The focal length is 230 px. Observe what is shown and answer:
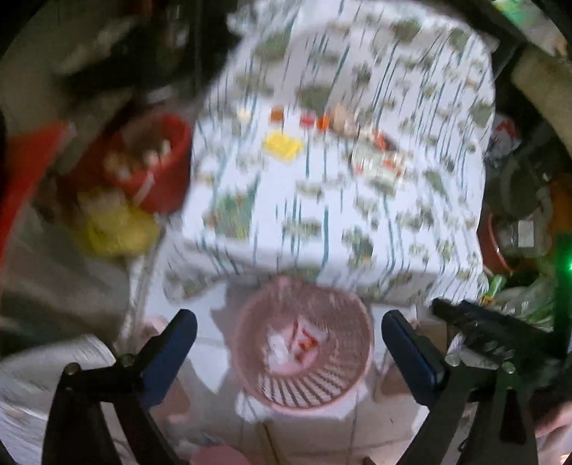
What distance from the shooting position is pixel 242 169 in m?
0.33

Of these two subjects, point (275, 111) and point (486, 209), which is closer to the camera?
point (275, 111)

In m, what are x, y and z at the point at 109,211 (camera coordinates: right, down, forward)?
(-0.373, -0.051, 0.380)

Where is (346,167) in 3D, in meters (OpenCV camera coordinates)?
(0.100, -0.110, 0.366)

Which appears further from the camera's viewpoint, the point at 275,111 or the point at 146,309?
the point at 146,309

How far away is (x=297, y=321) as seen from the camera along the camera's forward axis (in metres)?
0.52

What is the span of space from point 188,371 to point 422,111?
807 millimetres

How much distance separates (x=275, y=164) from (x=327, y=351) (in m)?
0.42

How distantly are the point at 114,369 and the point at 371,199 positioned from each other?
36.2cm

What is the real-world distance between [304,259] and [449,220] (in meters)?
0.30

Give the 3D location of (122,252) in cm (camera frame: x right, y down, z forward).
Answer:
(-34.1, 3.7, 39.3)

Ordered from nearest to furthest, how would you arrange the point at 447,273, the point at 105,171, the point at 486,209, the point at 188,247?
1. the point at 188,247
2. the point at 447,273
3. the point at 105,171
4. the point at 486,209

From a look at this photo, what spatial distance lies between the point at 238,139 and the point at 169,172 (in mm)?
195

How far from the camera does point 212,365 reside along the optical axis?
46.6 centimetres

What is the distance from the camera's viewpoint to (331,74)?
1.089ft

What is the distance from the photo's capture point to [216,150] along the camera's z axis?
33.5cm

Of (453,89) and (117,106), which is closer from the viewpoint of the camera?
(453,89)

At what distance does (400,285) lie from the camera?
1.055ft

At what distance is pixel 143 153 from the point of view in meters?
0.48

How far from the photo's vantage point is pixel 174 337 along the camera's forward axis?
0.09m

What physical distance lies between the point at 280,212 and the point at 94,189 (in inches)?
18.08

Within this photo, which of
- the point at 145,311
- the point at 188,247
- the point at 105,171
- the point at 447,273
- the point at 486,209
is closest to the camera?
the point at 188,247

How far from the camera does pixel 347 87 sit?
356 mm
